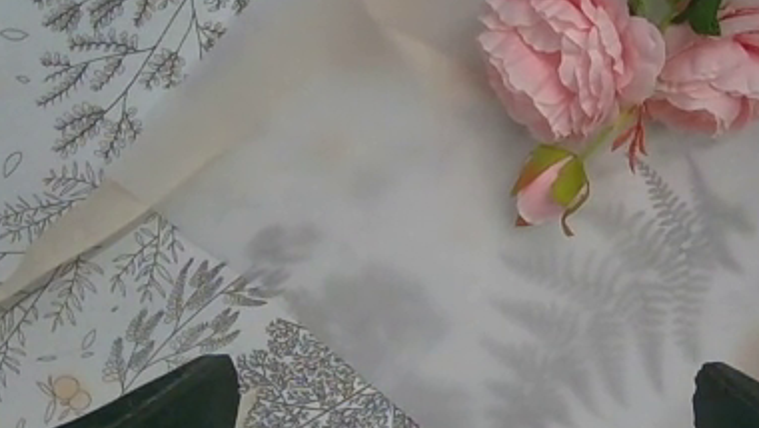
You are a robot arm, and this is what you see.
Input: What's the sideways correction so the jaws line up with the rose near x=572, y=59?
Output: right by 37 millimeters
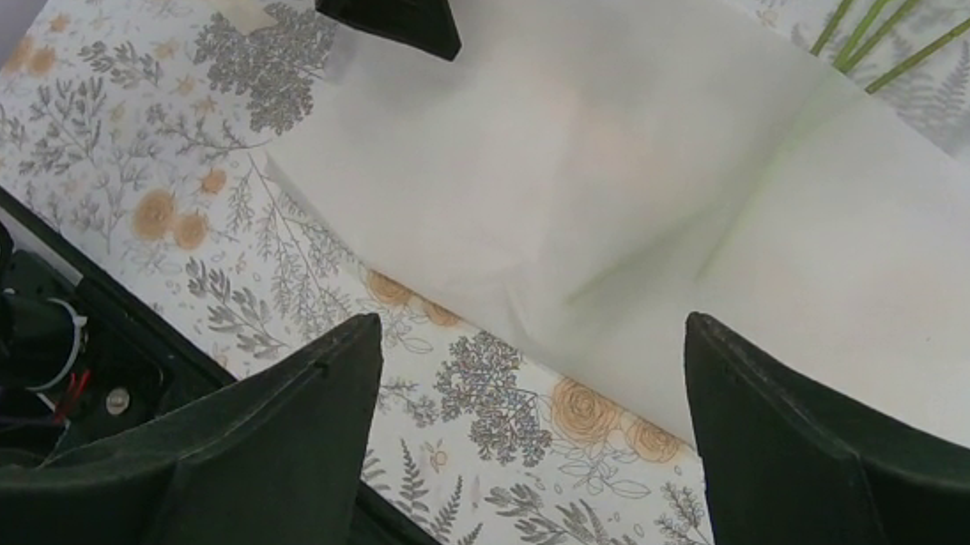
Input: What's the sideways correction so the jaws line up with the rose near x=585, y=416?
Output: right by 27 millimeters
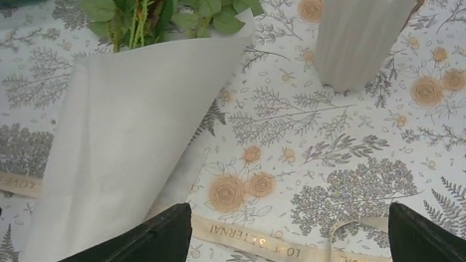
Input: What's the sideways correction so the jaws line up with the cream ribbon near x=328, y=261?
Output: right by 42 millimeters
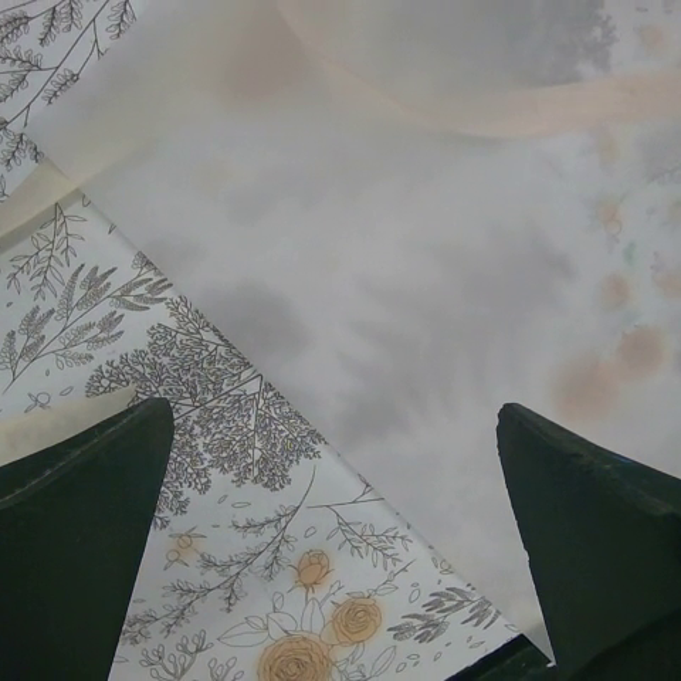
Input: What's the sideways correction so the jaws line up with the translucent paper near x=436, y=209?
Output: right by 50 millimeters
